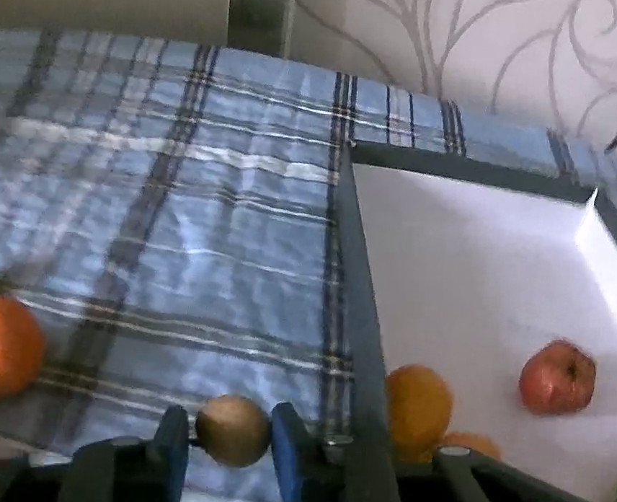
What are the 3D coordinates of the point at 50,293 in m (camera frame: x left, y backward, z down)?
(0.118, -0.227, 0.019)

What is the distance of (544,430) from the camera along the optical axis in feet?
0.702

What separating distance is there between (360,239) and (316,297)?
0.041 m

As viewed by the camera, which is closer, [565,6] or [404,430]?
[404,430]

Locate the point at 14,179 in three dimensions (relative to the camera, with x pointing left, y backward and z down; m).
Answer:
(0.174, -0.285, -0.046)

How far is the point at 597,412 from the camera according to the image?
226 millimetres

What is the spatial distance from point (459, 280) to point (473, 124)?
186 mm

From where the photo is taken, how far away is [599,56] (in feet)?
1.639

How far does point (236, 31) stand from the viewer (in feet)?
1.562

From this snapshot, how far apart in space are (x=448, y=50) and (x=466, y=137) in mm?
184

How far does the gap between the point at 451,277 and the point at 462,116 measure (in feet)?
0.621

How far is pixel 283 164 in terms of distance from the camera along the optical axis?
0.336m

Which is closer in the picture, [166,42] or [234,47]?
[166,42]

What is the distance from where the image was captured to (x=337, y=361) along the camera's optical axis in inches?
9.01

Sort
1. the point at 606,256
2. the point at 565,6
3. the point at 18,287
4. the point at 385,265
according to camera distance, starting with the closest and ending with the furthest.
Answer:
the point at 18,287, the point at 385,265, the point at 606,256, the point at 565,6

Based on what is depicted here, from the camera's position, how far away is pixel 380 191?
0.296m

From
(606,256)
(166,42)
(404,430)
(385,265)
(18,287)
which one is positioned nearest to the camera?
(404,430)

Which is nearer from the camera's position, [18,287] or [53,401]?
[53,401]

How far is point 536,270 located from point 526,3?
33.6 cm

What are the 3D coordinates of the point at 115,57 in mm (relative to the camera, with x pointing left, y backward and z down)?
(142, -372, -151)

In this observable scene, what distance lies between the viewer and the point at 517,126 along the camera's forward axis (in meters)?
0.424

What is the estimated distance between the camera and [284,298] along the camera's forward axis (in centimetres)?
25.1

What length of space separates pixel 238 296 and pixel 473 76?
42.2 cm
